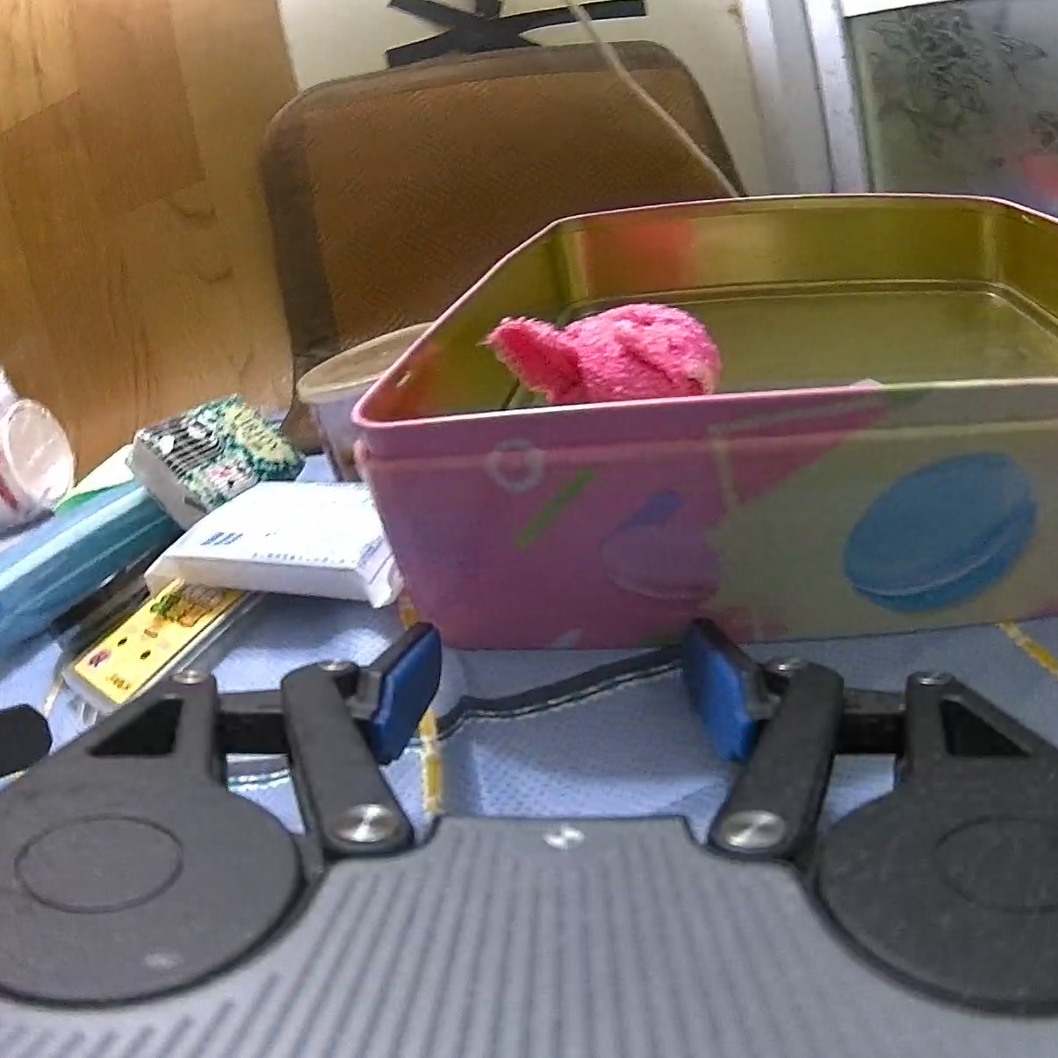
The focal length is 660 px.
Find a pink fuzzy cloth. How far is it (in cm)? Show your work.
Position in the image: (631, 350)
Edge pixels: (503, 361), (715, 346)
Apparent size = sqrt((715 - 503)^2 + (361 - 346)^2) = 213 px
Real size: about 7.7 cm
Distance from the camera = focal length * real size / apparent size = 660 * 7.7 / 213 = 23.9 cm
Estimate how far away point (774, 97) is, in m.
0.502
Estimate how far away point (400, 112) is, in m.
0.413
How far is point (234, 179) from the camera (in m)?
0.418
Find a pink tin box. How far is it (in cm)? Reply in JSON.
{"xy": [968, 409], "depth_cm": 11.4}
